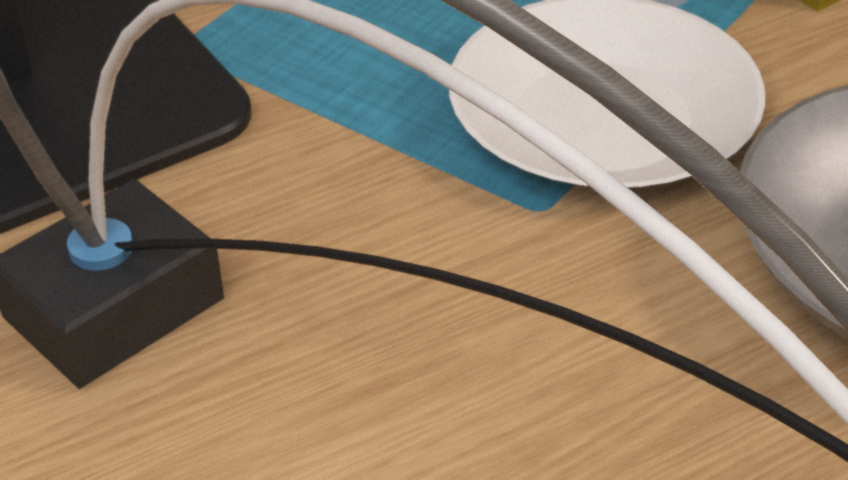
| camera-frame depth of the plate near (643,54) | 30.4 inches |
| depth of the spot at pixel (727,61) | 29.5 inches |
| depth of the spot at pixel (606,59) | 30.5 inches |
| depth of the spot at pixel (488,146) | 27.5 inches |
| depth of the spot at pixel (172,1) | 19.5 inches |
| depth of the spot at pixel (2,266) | 24.6 inches |
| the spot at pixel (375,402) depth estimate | 24.3 inches |
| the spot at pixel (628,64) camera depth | 30.4 inches |
